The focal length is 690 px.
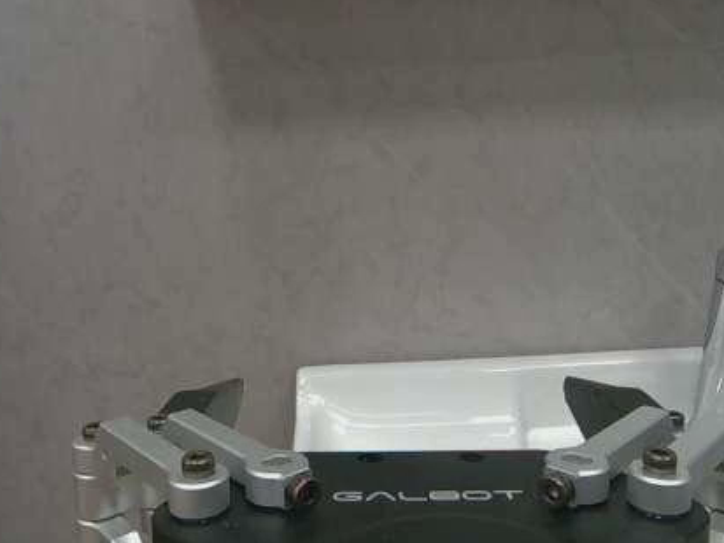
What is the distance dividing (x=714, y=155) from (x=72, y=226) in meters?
0.615

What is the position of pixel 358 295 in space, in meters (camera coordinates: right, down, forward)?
(-0.003, 0.022, 0.681)

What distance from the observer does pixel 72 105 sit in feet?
2.043

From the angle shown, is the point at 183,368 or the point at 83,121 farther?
the point at 183,368

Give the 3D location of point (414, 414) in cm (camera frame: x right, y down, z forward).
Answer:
(5.1, 13.7, 67.1)

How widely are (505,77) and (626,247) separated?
0.678 ft

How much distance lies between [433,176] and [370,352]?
0.188m

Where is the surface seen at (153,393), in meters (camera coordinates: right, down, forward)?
(-0.211, 0.123, 0.708)

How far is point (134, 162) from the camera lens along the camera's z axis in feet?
2.095

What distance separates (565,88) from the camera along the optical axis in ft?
2.051

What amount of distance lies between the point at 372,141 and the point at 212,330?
0.800 feet

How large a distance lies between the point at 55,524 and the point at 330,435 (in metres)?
0.336

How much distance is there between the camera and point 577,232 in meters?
0.666

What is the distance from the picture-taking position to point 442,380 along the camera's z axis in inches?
26.80

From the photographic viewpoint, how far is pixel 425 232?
0.663 metres

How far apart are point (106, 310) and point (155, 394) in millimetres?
100

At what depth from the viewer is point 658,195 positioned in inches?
25.88

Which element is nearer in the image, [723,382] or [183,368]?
[723,382]

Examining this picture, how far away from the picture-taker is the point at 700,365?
645mm

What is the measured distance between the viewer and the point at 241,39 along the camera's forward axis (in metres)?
0.607

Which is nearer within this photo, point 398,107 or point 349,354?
point 398,107
